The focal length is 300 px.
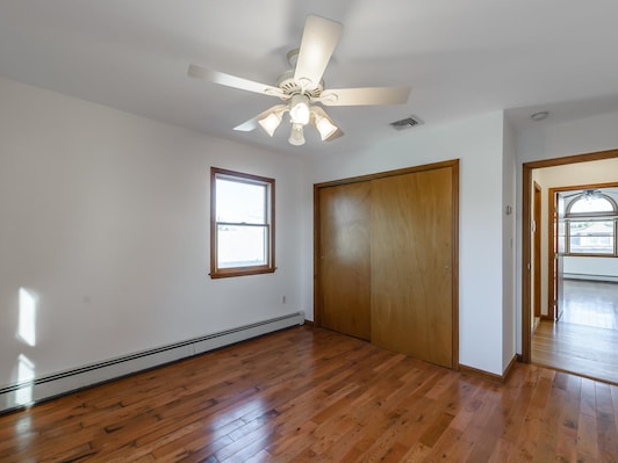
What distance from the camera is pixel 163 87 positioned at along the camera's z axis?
2345 millimetres

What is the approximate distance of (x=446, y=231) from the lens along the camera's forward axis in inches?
122

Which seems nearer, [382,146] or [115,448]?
[115,448]

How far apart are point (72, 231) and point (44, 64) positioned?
126 centimetres

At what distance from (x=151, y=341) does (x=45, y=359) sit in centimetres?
81

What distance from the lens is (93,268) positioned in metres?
2.63

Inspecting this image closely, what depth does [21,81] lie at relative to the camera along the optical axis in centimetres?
227

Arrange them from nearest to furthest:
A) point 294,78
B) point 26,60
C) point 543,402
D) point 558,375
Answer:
1. point 294,78
2. point 26,60
3. point 543,402
4. point 558,375

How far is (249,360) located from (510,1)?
11.2ft

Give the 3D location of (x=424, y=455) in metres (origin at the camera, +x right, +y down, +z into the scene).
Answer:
(0.70, 1.36, 1.82)

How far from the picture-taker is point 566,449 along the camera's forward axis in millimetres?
1880

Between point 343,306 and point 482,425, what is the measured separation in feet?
7.21

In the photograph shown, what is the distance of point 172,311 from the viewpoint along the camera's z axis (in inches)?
123

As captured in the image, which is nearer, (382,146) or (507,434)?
(507,434)

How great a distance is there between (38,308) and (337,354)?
2.79 metres

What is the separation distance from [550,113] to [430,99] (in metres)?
1.22

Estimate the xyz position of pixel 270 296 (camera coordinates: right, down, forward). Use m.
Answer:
(-0.54, 0.90, 4.11)

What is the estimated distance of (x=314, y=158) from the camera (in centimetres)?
448

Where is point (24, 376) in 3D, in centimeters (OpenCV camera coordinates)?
(-220, 112, 227)

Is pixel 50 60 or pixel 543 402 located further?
pixel 543 402

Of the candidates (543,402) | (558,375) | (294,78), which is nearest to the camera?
(294,78)

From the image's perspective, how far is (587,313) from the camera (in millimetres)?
5027

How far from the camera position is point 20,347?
7.40 ft
